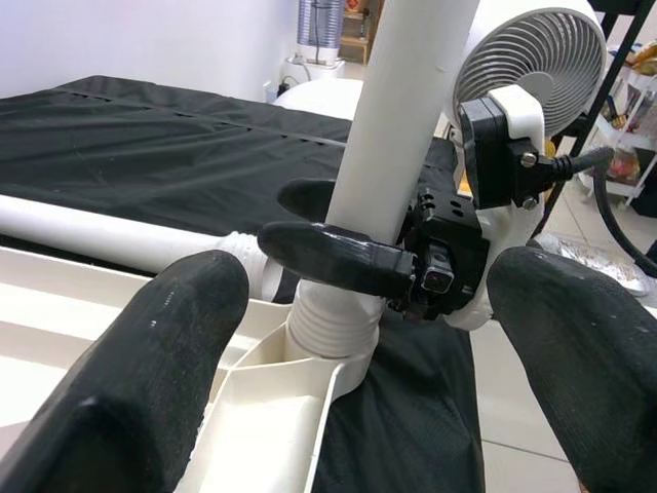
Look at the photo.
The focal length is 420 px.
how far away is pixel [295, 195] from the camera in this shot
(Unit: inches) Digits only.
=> 10.2
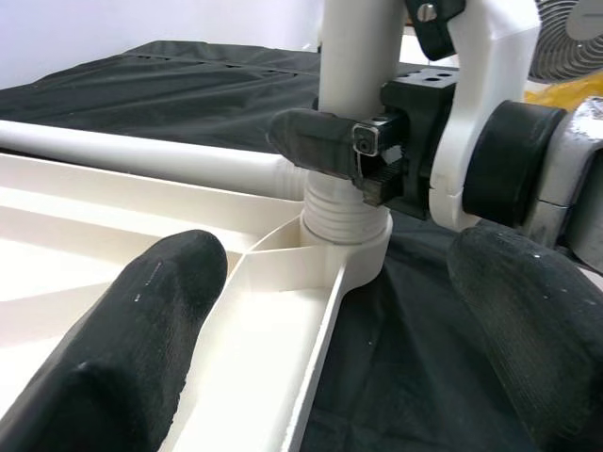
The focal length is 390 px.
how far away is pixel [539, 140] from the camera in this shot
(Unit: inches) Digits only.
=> 5.1
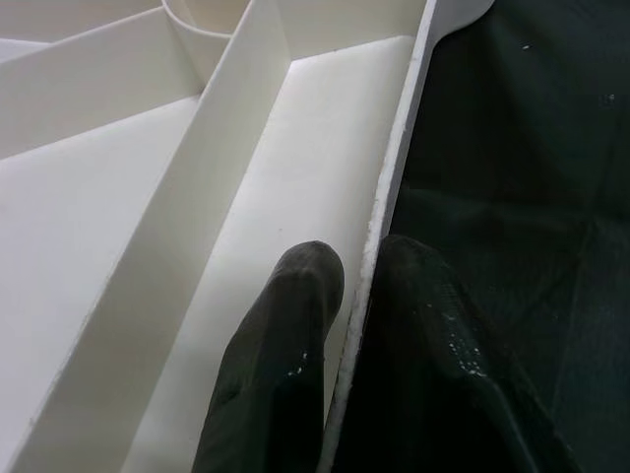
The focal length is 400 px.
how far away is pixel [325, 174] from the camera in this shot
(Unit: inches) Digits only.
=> 6.1
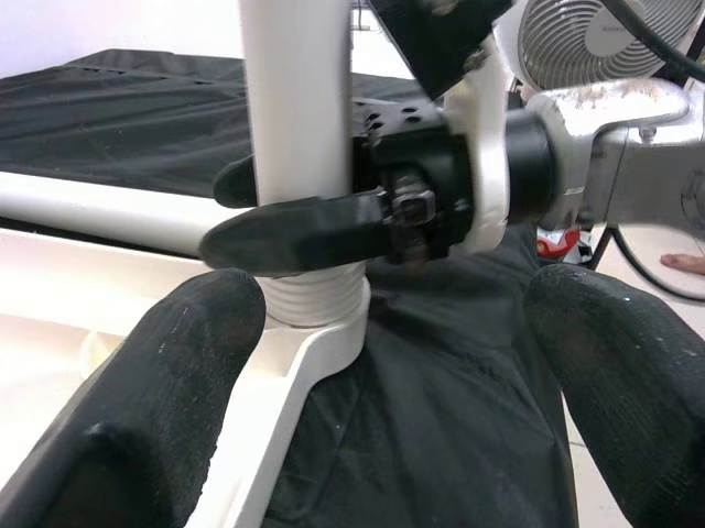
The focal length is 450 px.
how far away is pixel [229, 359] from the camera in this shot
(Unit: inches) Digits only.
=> 3.2
